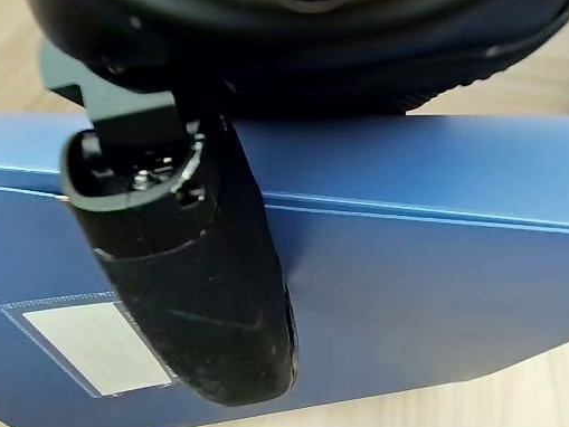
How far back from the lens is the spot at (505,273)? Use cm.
9.8 centimeters.
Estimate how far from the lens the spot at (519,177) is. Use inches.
3.4 inches.
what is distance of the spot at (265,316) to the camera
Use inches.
3.1 inches.
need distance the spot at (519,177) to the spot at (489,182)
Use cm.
0.9 centimeters.
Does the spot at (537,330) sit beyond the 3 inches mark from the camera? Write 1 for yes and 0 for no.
1
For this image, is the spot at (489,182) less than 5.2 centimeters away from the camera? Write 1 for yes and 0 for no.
0
